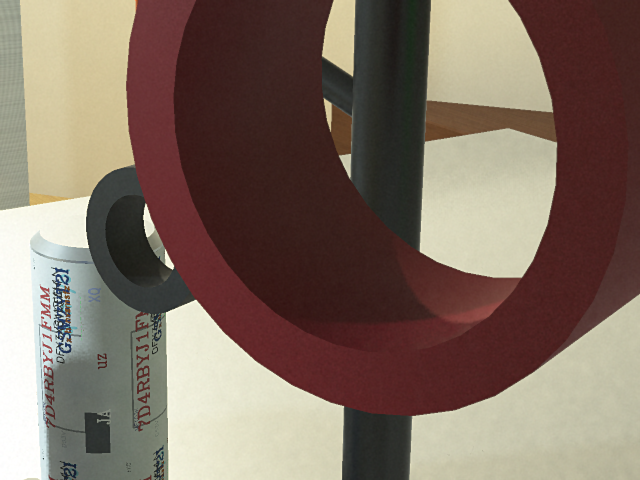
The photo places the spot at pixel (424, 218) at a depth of 1022 mm.
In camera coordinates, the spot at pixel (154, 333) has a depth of 546 mm.
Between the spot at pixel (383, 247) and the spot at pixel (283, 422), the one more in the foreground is the spot at pixel (383, 247).
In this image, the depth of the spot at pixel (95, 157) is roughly 3555 mm.
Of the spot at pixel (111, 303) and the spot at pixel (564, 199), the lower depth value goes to the spot at pixel (564, 199).
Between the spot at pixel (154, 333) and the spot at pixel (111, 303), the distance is 26 mm.
